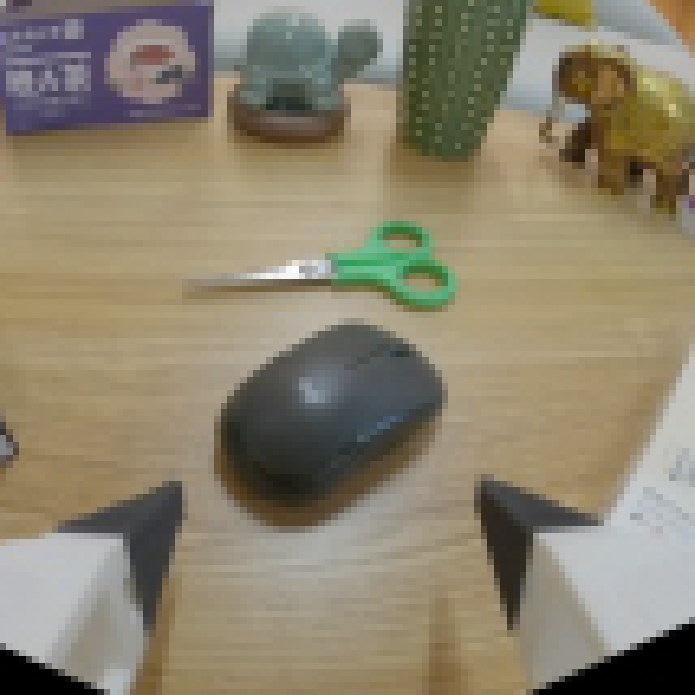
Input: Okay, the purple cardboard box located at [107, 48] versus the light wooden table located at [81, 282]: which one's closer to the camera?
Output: the light wooden table
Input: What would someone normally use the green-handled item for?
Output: Cutting things like paper
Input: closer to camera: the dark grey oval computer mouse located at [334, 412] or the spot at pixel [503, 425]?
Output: the dark grey oval computer mouse located at [334, 412]
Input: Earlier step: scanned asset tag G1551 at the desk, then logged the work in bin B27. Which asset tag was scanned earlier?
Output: G1551
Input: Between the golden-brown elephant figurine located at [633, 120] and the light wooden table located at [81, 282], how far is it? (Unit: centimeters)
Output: around 36.6 centimeters
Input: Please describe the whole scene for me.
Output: A dark grey computer mouse sits on a light wooden table, with green-handled scissors lying just behind it. Along the back are a purple box, a turtle figurine, a green cactus-like object with pale dots and a golden-brown elephant figurine. Two gripper jaws reach in from the bottom corners, and part of a white printed sheet shows at the right.
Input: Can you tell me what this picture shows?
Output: It shows a wooden table with a computer mouse, a pair of scissors and several decorative items, seen from between two gripper jaws.
